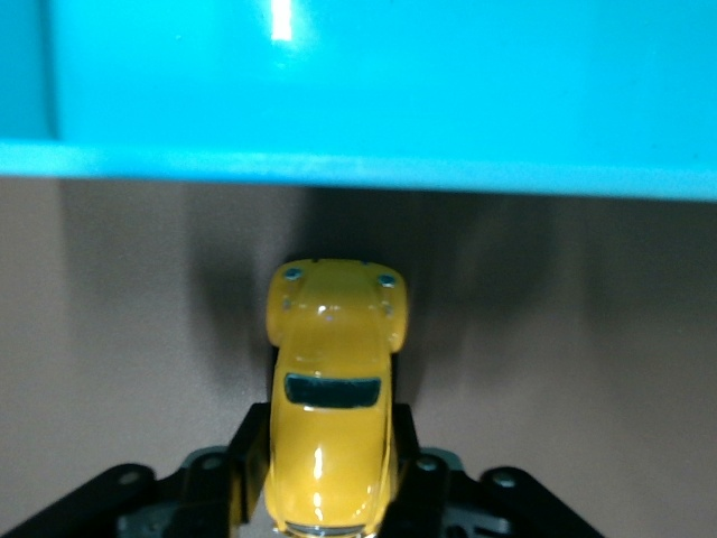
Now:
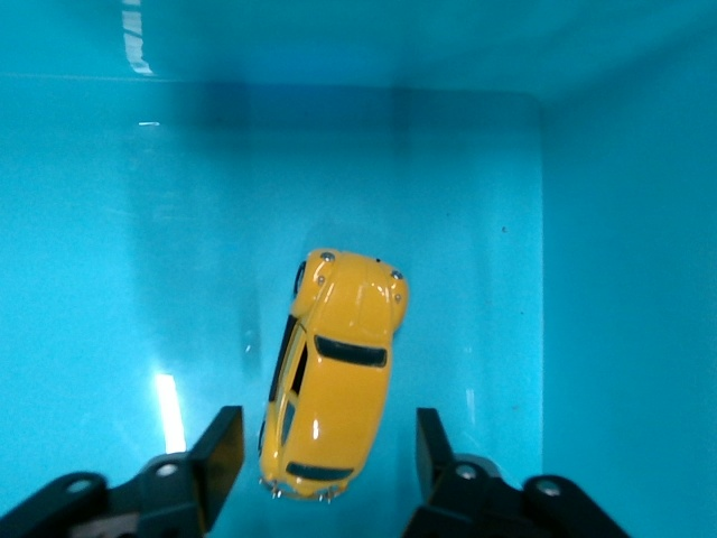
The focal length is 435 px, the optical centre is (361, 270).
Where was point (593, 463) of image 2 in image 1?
out of view
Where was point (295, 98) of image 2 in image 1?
out of view
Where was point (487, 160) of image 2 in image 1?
out of view
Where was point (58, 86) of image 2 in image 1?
out of view
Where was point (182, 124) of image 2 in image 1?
out of view
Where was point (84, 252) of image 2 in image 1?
out of view
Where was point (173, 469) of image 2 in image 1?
on the gripper
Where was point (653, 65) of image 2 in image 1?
out of view
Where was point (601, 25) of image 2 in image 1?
out of view
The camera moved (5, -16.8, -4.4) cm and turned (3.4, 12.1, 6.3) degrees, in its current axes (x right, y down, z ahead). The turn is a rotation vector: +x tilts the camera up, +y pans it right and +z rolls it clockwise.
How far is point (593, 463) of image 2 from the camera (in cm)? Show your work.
Match in image 1: out of view, so can't triangulate
Depth ≈ 21.7 cm
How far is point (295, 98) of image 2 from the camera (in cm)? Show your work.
Match in image 1: out of view, so can't triangulate
Depth ≈ 19.6 cm
